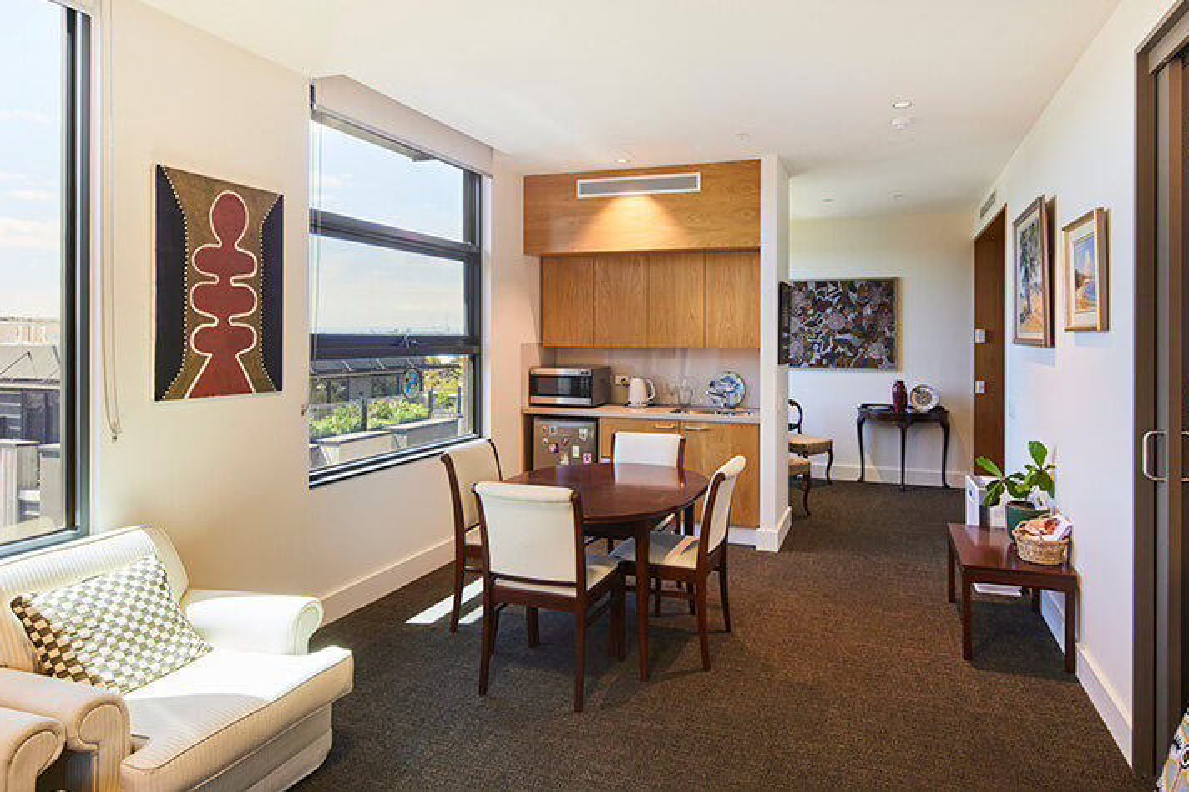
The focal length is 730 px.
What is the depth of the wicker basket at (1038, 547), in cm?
313.8
